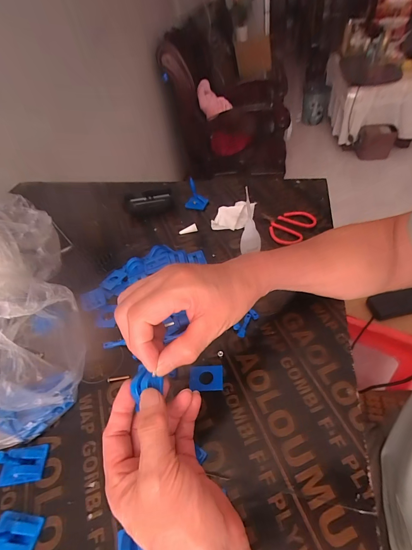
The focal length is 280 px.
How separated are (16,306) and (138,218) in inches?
11.61

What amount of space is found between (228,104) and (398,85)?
117.2 centimetres

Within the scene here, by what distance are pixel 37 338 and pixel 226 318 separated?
303mm

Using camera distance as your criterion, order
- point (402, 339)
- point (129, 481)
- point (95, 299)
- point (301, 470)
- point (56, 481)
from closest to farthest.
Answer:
point (129, 481)
point (301, 470)
point (56, 481)
point (95, 299)
point (402, 339)

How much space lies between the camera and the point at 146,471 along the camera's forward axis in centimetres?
19.1

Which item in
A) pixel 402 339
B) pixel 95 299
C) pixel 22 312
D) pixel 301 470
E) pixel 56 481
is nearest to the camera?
pixel 301 470

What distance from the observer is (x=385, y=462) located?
371mm

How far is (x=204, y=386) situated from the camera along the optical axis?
0.329 m

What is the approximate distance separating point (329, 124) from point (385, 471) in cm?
266.0

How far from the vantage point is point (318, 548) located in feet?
0.692

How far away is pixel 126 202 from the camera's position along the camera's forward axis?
628 millimetres

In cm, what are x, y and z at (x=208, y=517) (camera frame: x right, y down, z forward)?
(0.2, 16.3, 17.3)

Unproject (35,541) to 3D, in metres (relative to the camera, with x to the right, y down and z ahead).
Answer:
(-0.155, 0.245, 0.246)

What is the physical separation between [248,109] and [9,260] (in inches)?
64.01

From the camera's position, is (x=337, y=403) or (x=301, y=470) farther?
(x=337, y=403)

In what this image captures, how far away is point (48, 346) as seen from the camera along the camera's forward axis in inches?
15.60

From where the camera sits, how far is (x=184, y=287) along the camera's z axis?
9.25 inches

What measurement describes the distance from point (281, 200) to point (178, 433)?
48.8cm

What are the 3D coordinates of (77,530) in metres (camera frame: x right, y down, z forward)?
(-0.119, 0.239, 0.248)

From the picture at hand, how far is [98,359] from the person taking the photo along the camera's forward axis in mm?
380

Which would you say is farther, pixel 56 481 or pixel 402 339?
pixel 402 339

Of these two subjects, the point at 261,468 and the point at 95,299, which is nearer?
the point at 261,468

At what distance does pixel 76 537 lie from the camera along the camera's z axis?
24.5cm
